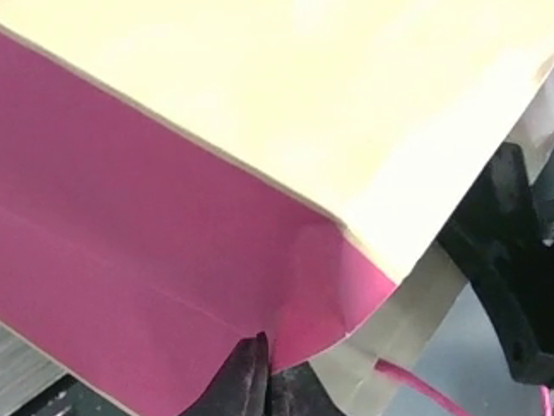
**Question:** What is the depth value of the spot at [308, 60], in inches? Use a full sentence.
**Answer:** The camera is separated from the spot at [308, 60] by 5.3 in.

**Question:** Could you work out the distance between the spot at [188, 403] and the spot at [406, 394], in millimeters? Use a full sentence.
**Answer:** Measured in 3D, the distance from the spot at [188, 403] to the spot at [406, 394] is 442 mm.

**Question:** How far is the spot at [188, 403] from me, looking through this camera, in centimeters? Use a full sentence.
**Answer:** From where the picture was taken, the spot at [188, 403] is about 17.1 cm away.

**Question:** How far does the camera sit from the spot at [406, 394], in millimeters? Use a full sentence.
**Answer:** Measured from the camera, the spot at [406, 394] is 583 mm away.

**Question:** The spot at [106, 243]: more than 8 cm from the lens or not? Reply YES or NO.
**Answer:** YES.

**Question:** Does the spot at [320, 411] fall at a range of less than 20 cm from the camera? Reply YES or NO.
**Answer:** YES.

